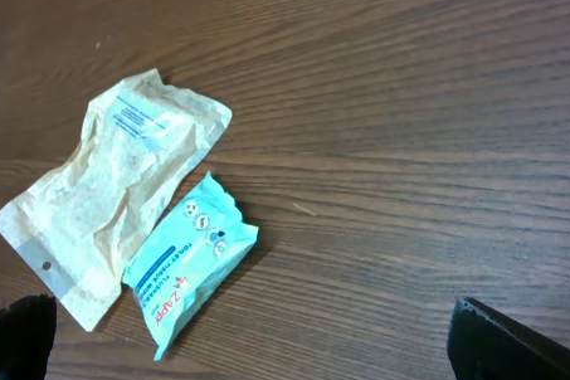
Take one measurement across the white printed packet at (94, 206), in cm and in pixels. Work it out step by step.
True size ≈ 23.1 cm
Edges: (40, 276), (187, 89)
Size in pixels = √((187 − 40)² + (276 − 89)²) = 238 px
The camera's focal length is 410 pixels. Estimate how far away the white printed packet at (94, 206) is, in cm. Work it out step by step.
Distance = focal length × true size / size in pixels = 410 × 23.1 / 238 = 39.8 cm
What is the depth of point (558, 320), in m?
0.205
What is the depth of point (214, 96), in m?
0.373
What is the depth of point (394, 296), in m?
0.247
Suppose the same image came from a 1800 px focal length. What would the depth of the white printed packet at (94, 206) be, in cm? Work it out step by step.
Distance = focal length × true size / size in pixels = 1800 × 23.1 / 238 = 174.7 cm
